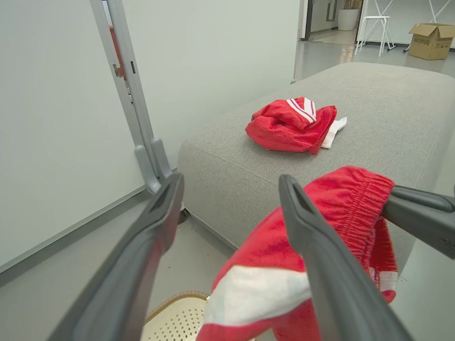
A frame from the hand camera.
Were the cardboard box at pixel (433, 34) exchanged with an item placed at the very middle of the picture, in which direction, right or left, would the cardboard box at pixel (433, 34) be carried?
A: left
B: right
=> A
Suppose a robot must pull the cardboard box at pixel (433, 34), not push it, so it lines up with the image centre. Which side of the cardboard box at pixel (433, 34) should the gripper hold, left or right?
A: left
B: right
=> A
